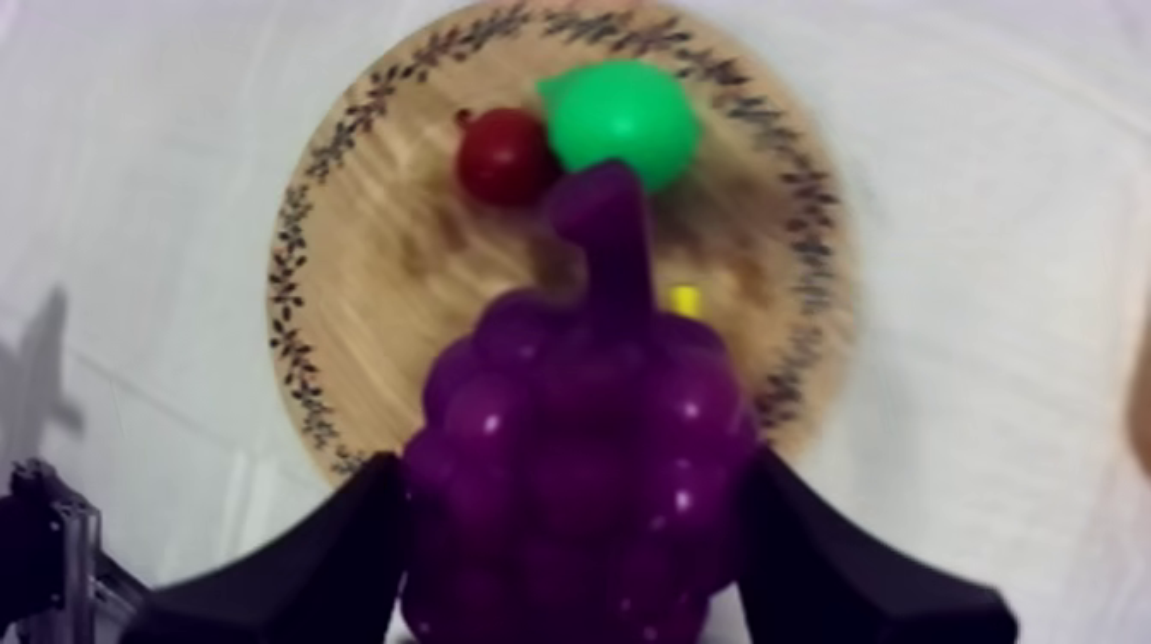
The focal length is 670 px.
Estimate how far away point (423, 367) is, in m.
0.33
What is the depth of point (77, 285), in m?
0.38
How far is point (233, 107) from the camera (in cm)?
36.0
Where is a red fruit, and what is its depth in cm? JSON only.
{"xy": [506, 160], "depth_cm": 29.0}
